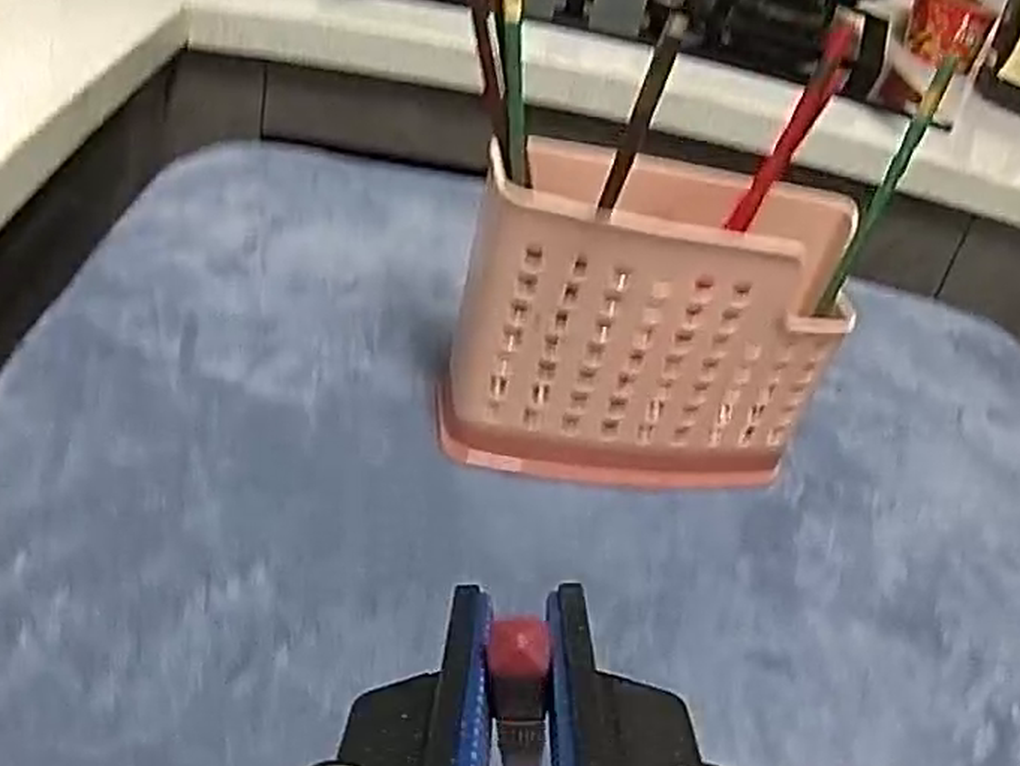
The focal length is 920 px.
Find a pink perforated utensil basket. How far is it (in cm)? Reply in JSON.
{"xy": [635, 348], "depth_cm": 41.1}
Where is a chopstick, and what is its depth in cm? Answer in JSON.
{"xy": [844, 36], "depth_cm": 40.2}
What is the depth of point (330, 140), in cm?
82.7
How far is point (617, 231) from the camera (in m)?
0.37
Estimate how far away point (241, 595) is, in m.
0.36
